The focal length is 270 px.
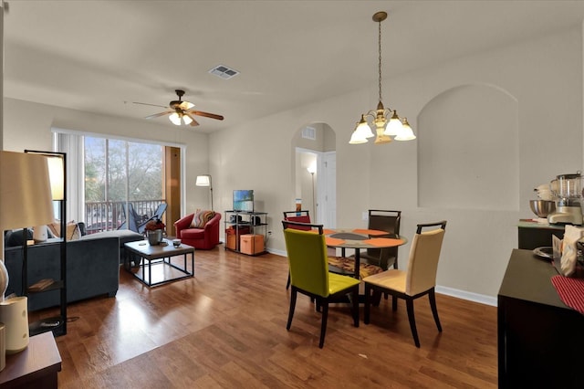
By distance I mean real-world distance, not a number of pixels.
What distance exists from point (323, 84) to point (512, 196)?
8.85ft

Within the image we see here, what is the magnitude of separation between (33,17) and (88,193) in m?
5.34

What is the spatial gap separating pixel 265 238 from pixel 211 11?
4162 millimetres

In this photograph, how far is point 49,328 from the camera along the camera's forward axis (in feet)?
7.42

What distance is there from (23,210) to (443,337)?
2889 mm

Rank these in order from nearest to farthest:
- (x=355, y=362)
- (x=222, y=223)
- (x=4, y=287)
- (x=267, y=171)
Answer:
(x=4, y=287) < (x=355, y=362) < (x=267, y=171) < (x=222, y=223)

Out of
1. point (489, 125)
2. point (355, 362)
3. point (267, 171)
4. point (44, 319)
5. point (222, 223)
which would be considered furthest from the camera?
point (222, 223)

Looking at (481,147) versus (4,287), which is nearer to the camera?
(4,287)

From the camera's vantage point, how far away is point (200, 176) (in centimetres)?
660

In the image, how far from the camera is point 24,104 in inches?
178

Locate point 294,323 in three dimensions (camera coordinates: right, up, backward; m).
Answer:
(0.02, -1.22, -2.59)

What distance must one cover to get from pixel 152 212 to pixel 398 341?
712 cm

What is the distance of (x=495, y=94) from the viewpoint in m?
3.08

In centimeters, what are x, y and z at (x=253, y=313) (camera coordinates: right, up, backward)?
(-40, -121, -279)

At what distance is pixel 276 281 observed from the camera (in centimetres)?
377

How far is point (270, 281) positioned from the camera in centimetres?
377

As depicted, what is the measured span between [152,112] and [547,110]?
5.84 metres

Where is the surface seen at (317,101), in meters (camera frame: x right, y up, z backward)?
(0.43, 1.58, -4.68)

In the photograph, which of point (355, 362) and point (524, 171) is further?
point (524, 171)

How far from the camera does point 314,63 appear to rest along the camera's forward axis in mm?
3312

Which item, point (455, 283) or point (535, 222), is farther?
point (455, 283)

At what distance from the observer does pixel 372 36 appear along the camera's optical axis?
2754mm

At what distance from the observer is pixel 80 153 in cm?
650
